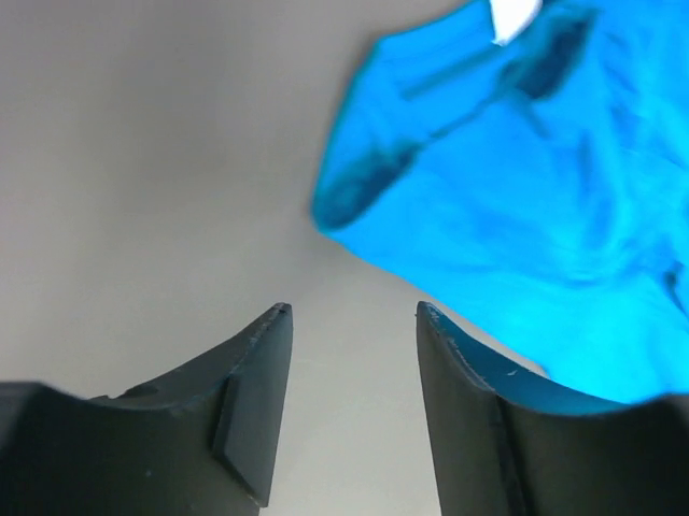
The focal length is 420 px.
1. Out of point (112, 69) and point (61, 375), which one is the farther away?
Point (61, 375) is the more distant one.
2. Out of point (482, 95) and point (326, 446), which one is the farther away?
Point (326, 446) is the more distant one.
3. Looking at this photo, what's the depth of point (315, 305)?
Roughly 22.8 centimetres from the viewpoint.
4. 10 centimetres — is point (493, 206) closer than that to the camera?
no
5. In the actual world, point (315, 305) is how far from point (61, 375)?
approx 12.4 centimetres
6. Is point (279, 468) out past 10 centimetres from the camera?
yes
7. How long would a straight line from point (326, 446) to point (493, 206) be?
roughly 17.6 centimetres
